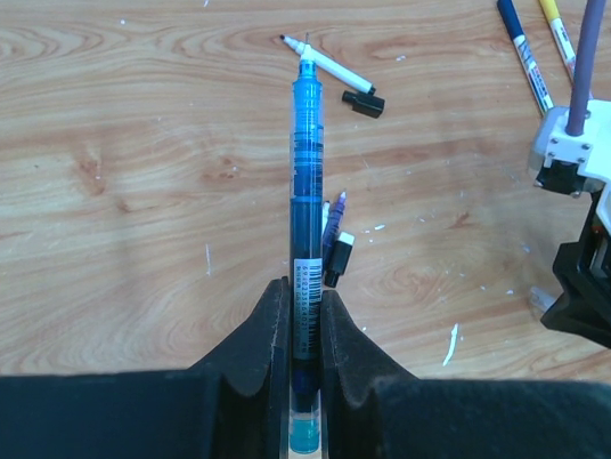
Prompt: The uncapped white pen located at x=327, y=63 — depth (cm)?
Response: 35.5

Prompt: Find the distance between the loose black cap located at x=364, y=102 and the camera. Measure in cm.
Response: 35.3

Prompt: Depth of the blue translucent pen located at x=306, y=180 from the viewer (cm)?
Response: 12.7

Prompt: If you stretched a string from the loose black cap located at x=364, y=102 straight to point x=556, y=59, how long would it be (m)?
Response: 0.224

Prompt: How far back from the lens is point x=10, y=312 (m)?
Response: 0.270

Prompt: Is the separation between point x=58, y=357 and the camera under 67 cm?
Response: yes

